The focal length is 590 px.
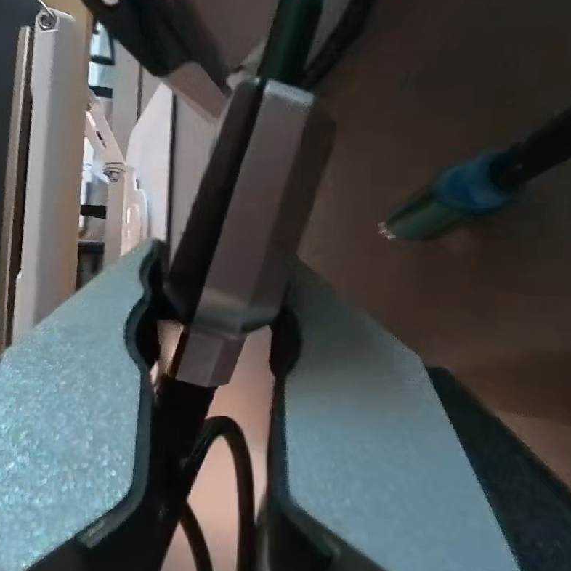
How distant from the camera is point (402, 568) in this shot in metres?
0.07

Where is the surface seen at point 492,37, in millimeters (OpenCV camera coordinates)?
(46, -57, 145)

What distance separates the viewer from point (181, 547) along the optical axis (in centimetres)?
32.5

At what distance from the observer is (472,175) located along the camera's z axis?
0.406ft

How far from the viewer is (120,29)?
0.601 ft

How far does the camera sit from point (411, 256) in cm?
16.4

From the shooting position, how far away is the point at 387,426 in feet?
0.28

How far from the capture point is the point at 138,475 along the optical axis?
0.07 m

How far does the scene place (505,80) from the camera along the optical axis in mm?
140

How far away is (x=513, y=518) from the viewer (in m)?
0.07
